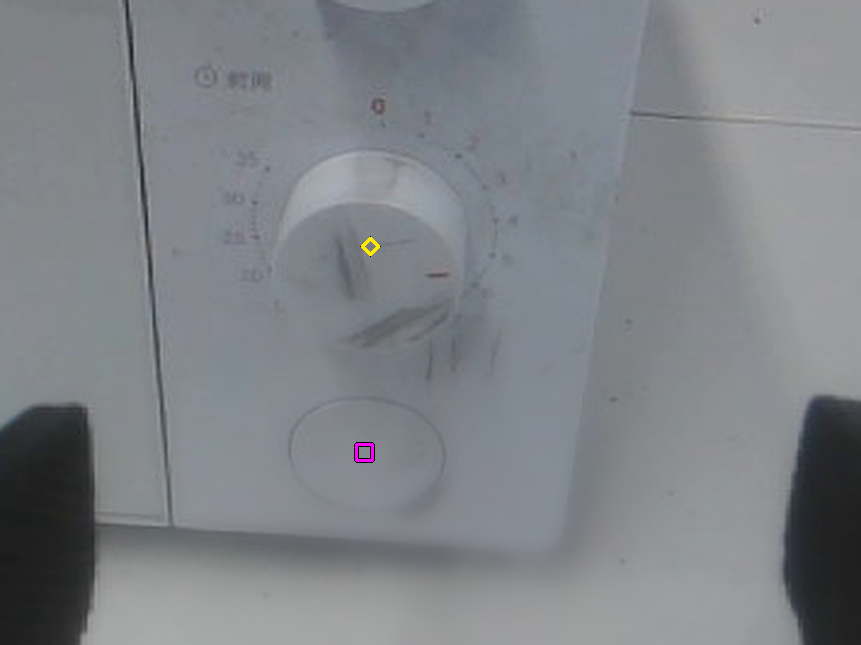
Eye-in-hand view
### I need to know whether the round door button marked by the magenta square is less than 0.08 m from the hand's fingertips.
No

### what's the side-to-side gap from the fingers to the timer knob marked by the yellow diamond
Left: 0.012 m

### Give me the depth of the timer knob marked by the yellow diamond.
0.226 m

